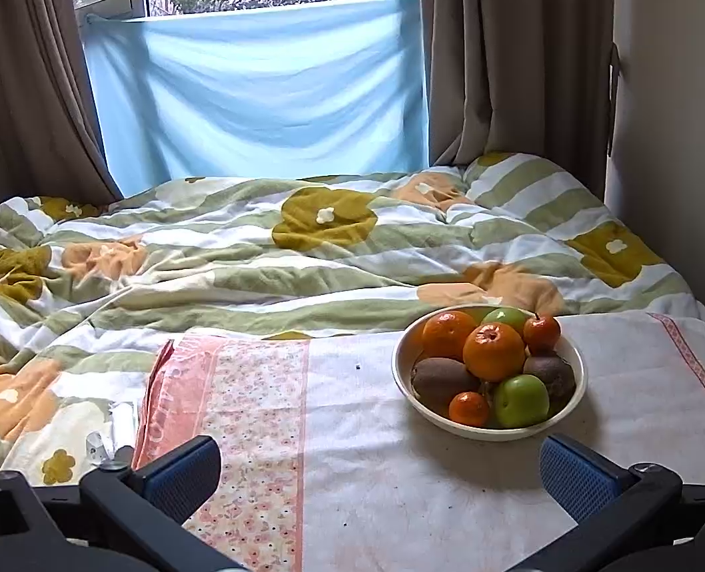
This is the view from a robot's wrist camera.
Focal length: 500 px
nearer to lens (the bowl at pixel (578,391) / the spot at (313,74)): bowl at pixel (578,391)
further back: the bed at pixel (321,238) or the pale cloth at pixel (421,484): bed
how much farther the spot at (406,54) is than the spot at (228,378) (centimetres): 101.2
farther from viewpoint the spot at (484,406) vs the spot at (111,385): spot at (111,385)
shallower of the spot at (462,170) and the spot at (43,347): spot at (43,347)
